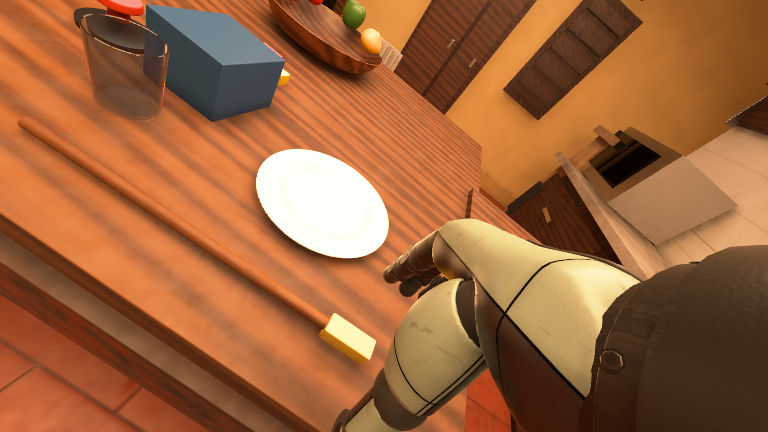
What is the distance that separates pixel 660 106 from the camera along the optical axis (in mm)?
2656

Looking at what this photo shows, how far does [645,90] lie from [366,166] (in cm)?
343.4

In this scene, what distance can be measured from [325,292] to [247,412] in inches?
6.20

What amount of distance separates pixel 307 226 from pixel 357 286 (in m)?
0.127

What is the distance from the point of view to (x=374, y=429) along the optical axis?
0.098 meters

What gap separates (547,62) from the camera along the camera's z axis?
265.9 centimetres

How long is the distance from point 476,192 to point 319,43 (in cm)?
68.6

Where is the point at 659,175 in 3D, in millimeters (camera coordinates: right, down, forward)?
(1887, -277, 1844)

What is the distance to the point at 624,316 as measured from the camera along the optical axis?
4.5cm

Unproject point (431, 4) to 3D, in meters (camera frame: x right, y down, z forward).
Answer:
(0.484, -2.153, 2.741)

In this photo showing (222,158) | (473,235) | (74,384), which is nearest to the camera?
(473,235)

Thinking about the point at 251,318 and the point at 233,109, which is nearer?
the point at 251,318

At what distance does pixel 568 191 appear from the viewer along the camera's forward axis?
94.36 inches

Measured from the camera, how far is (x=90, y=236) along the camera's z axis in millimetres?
283

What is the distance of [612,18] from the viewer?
93.21 inches

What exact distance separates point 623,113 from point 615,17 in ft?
2.989

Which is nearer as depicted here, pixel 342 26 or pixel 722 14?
pixel 342 26

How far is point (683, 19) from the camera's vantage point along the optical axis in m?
2.325

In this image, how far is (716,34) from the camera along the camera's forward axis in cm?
230.9

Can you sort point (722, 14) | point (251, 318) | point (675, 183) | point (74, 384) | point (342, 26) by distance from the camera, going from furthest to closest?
1. point (722, 14)
2. point (675, 183)
3. point (342, 26)
4. point (74, 384)
5. point (251, 318)

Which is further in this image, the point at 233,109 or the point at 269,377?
the point at 233,109

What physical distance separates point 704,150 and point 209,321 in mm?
3624

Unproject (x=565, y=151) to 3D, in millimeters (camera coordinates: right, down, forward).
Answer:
(2096, -745, 3110)
